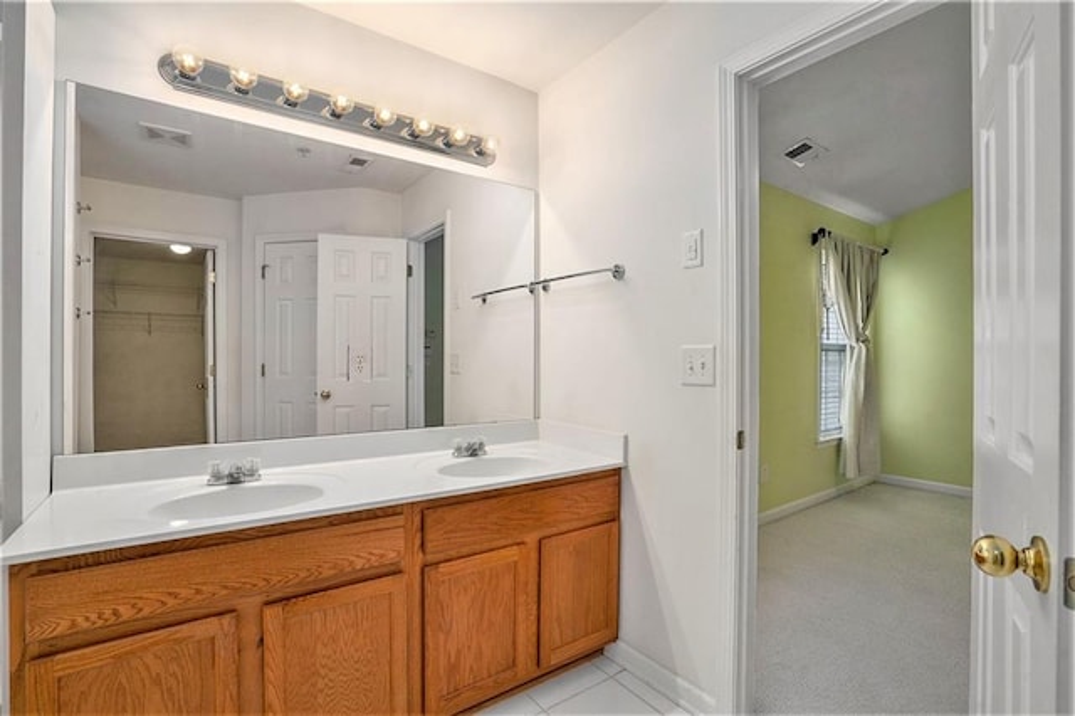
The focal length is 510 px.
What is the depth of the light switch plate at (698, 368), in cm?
164.4
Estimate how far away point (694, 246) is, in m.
1.659
